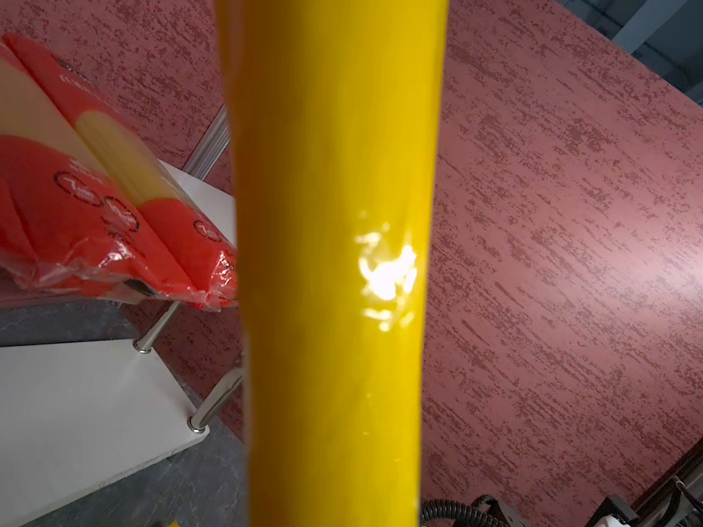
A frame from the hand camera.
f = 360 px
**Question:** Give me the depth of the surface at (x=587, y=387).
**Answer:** 65.7 cm or so.

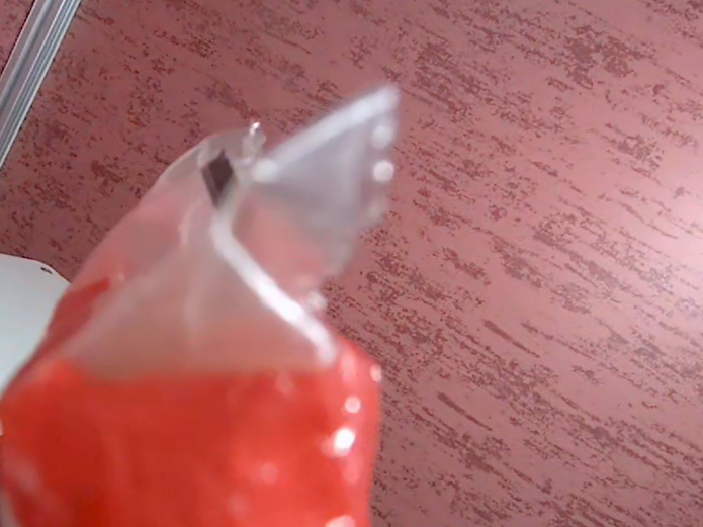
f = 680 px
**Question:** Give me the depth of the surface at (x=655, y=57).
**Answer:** 78.6 cm or so.

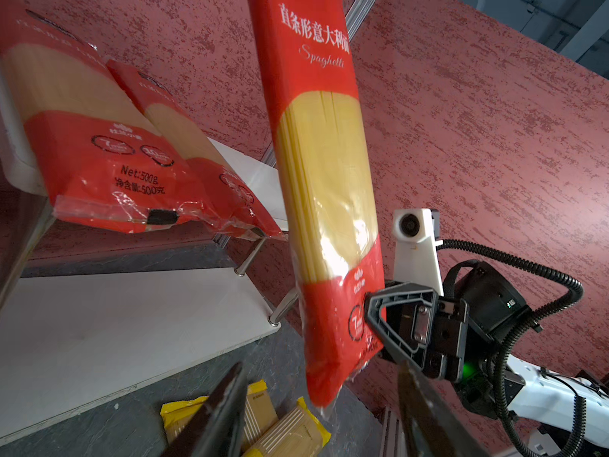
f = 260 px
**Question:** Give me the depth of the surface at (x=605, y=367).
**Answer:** 54.2 cm or so.

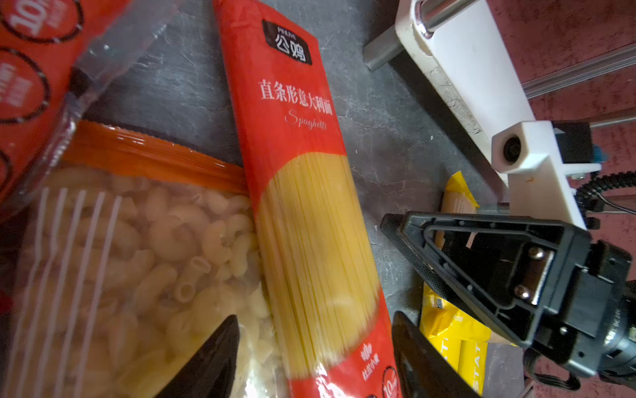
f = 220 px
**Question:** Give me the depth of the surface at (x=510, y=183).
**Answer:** 17.9 cm or so.

